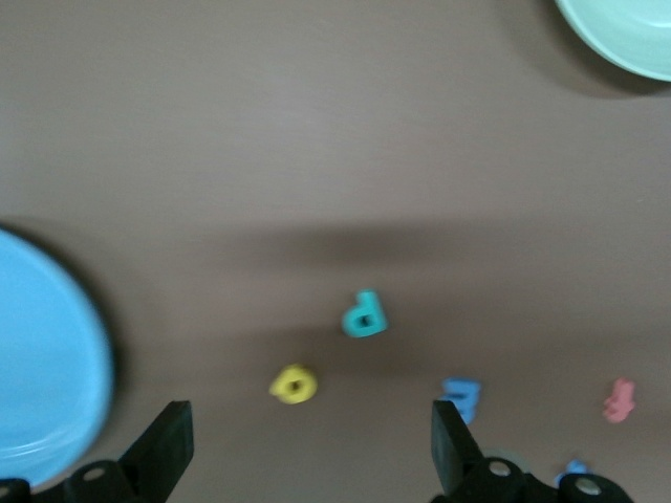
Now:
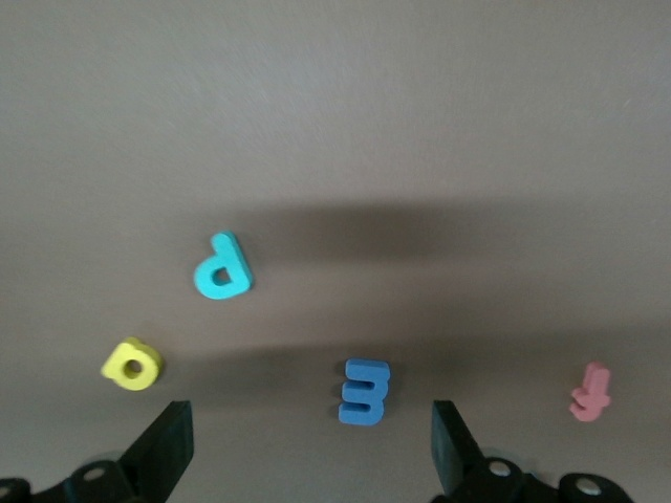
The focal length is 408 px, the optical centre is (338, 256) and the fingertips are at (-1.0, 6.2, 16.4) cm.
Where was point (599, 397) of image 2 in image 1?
[626, 403]
